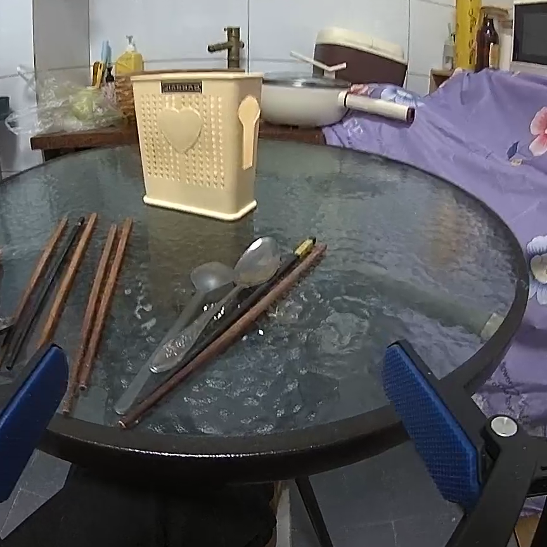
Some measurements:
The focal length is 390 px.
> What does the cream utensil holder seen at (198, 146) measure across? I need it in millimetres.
142
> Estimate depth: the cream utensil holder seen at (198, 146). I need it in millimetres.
414
